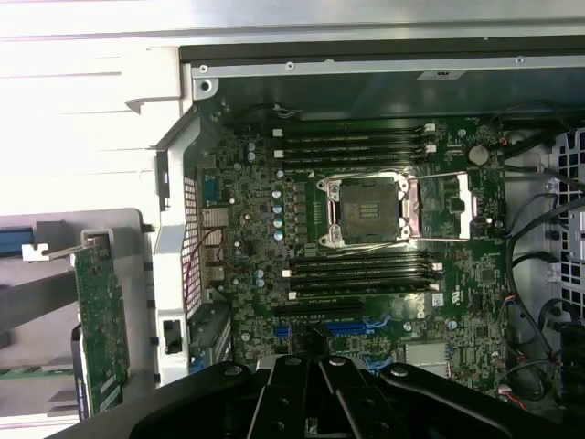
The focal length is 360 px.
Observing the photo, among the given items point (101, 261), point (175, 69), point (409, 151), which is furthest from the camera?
point (409, 151)

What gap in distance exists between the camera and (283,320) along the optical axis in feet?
1.191

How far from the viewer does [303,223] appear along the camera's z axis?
35.6 cm

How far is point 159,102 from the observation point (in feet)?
0.682

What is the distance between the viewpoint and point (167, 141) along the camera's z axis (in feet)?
0.711

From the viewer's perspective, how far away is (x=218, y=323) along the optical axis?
306 millimetres

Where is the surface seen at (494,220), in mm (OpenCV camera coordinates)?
(206, -3, 364)

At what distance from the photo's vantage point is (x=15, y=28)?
14.40 inches

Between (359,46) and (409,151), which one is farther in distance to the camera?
(409,151)

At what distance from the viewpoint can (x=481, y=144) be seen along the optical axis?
1.186 ft

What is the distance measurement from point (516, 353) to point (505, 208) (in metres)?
0.150

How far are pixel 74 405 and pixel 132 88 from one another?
1.030ft

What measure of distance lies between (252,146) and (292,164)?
0.042 meters

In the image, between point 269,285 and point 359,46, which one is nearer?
point 359,46

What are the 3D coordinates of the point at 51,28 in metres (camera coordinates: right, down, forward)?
(-0.247, -0.201, 0.366)

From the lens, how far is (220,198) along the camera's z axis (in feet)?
1.163

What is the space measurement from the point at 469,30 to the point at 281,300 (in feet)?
1.100

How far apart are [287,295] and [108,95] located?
277 mm

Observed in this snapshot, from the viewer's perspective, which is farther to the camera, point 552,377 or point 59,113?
point 59,113

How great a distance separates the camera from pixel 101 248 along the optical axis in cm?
32.5

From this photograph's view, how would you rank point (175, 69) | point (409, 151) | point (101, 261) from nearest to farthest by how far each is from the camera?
point (175, 69) → point (101, 261) → point (409, 151)

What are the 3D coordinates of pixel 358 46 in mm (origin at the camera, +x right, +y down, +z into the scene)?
(39, -103, 208)

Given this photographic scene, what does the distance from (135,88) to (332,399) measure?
0.646 feet
